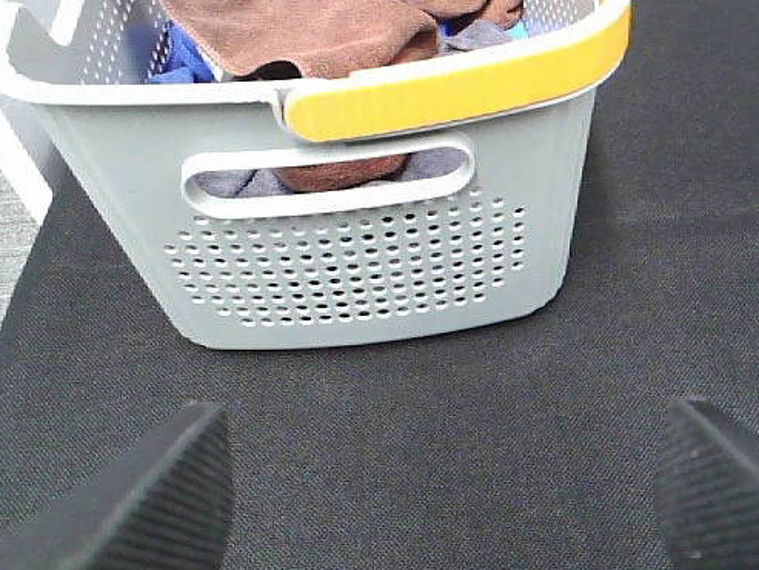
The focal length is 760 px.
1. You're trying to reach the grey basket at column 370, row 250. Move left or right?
Left
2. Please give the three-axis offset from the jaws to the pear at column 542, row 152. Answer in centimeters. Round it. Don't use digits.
Pear not found
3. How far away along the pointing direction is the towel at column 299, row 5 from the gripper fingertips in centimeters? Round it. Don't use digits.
Thirty-seven centimetres
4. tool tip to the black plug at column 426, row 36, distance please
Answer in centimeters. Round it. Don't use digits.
No black plug in view
